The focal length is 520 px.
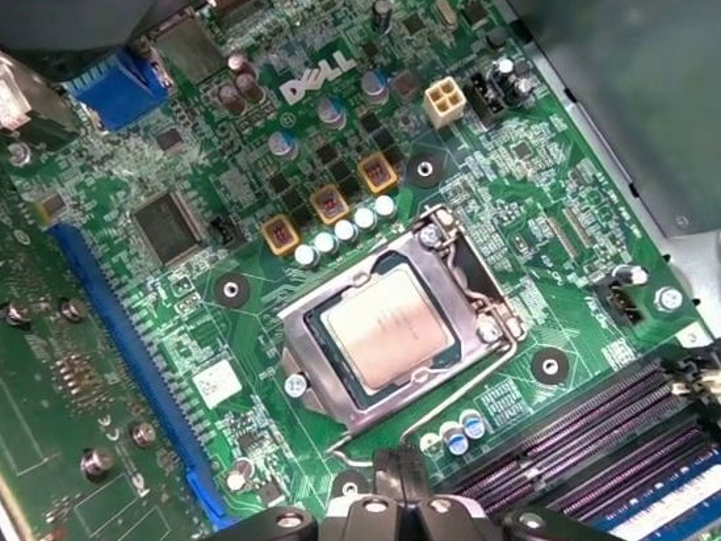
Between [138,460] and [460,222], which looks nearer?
[138,460]

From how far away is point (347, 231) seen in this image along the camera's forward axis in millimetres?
162

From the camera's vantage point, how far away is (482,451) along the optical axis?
16.4 centimetres

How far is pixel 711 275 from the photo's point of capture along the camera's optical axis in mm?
171

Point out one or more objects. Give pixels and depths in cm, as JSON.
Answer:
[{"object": "motherboard", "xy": [251, 322], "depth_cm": 17.0}, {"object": "cpu", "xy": [381, 322], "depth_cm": 16.2}]

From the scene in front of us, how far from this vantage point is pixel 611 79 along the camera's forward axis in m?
0.152

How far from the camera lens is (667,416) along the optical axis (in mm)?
158

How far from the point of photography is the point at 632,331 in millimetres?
163

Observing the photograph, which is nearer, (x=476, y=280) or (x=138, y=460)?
(x=138, y=460)

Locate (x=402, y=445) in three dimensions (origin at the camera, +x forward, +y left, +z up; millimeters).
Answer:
(166, -13, -56)

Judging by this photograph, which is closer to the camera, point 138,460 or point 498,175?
point 138,460

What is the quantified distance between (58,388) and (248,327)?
0.058 meters

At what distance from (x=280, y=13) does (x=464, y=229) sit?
3.77 inches

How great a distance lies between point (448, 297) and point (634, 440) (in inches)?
2.86

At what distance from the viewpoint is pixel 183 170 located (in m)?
0.174

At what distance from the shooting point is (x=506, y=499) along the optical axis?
0.158 meters

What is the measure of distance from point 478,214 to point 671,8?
0.245 feet

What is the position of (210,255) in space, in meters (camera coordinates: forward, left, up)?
(0.172, 0.049, 0.005)
